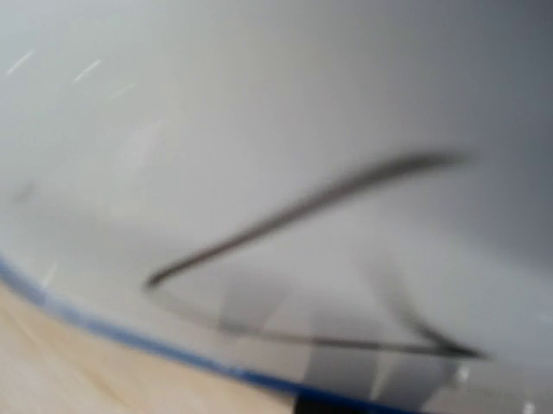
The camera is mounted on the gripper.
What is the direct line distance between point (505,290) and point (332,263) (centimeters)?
4 cm or so.

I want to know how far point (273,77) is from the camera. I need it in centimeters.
Roughly 9 cm.

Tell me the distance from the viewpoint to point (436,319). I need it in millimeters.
Point (436,319) sits about 103 mm away.

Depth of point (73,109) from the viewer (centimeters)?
It's 11 cm away.

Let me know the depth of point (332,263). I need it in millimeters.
Around 106 mm.

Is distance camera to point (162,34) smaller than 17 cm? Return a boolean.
true

